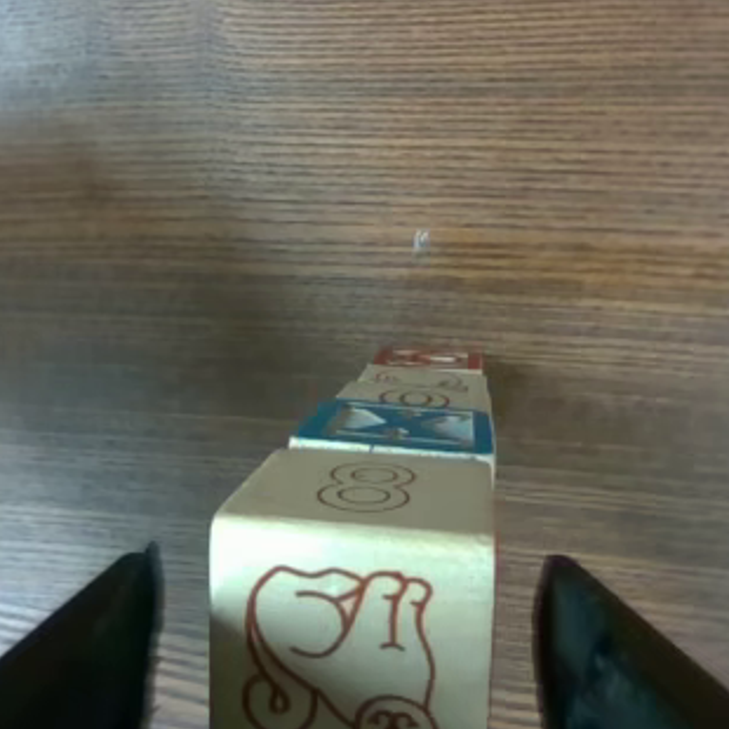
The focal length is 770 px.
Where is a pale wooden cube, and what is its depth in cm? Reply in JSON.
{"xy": [351, 544], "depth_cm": 7.9}
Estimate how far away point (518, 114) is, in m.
0.216
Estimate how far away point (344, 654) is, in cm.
7.9
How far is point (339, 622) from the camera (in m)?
0.079
